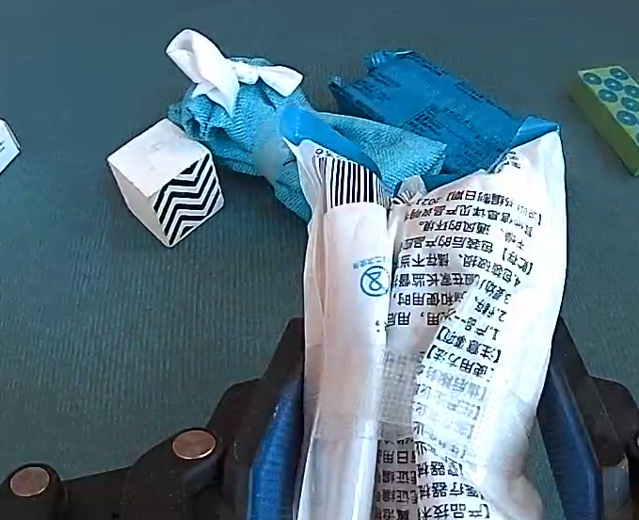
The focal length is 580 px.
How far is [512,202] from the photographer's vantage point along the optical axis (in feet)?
0.311

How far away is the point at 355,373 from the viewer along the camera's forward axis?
0.093 meters

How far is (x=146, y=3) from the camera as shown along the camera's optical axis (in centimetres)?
31.8

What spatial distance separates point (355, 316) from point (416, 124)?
5.16 inches

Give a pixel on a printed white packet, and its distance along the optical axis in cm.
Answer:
(438, 367), 8.7 cm

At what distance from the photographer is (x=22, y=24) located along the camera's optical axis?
0.320 m

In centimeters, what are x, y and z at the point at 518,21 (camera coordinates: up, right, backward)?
(13.2, 10.8, -28.8)

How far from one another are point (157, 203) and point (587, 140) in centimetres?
17.9

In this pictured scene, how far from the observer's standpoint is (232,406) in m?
0.095

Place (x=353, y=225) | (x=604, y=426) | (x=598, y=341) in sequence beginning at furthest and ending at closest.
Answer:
(x=598, y=341) → (x=353, y=225) → (x=604, y=426)

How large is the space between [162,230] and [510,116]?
138mm

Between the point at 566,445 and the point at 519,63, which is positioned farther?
the point at 519,63

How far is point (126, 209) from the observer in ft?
0.734

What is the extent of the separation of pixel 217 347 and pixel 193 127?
0.076 m

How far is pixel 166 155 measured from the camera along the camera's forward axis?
197mm

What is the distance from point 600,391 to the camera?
0.280 ft

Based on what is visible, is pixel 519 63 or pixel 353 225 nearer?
pixel 353 225

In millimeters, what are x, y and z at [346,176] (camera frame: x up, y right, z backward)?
(16, 5, -113)
